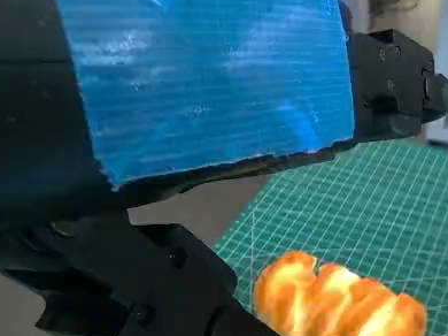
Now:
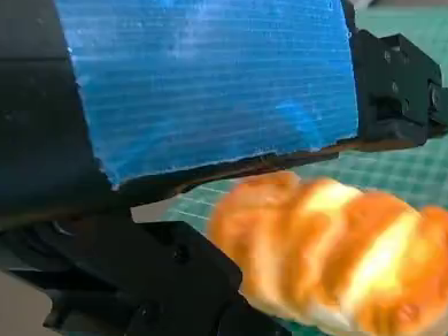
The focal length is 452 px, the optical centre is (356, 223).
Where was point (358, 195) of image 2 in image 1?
[360, 280]
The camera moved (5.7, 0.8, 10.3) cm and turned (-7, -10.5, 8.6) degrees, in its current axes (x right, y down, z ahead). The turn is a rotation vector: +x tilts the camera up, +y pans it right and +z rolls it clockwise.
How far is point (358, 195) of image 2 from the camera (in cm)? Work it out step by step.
In image 1: (360, 280)
Lens distortion: small
Corrected for the turn = (360, 280) rotated by (7, 10.5, -8.6) degrees = (448, 218)
Shift in x = 448 − 358 = 90 px
Pixels from centre = 448 − 356 = 92 px
Depth = (focal length × move right − pixels from centre × move ahead) / shift = (452 × 5.7 − 92 × 10.3) / 90 = (2576.4 − 947.6) / 90 = 1628.8 / 90 = 18.1 cm
